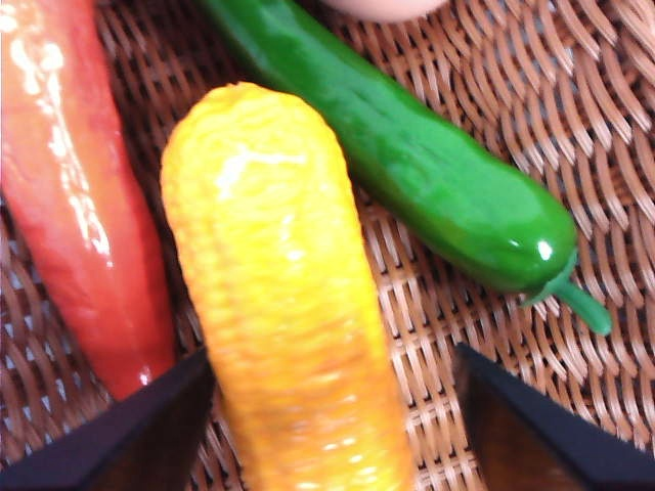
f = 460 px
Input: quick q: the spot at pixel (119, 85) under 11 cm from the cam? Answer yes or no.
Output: no
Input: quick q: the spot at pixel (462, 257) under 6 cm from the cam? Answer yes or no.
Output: no
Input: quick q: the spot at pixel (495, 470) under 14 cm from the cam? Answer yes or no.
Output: yes
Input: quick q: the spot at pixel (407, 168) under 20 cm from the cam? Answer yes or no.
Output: yes
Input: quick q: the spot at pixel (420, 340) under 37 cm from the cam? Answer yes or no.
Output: yes
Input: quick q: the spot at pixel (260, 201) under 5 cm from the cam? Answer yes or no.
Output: no
